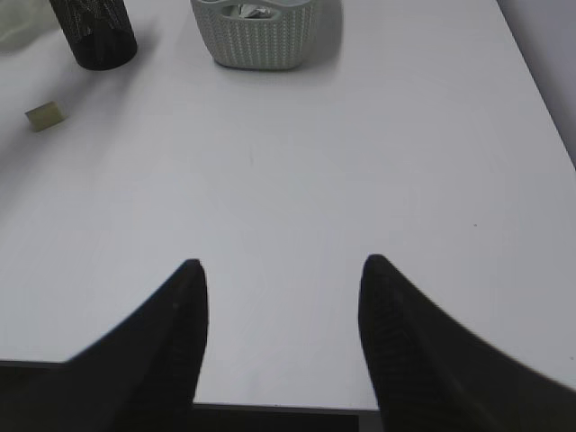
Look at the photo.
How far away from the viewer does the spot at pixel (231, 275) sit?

I'd estimate 36.0 centimeters.

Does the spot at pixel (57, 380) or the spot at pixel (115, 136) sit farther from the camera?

the spot at pixel (115, 136)

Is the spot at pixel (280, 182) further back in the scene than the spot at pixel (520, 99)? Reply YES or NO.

NO

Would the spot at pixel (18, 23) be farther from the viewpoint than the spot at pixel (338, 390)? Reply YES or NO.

YES

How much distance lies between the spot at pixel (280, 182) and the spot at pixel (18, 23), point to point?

Roughly 43.9 centimeters in a straight line.

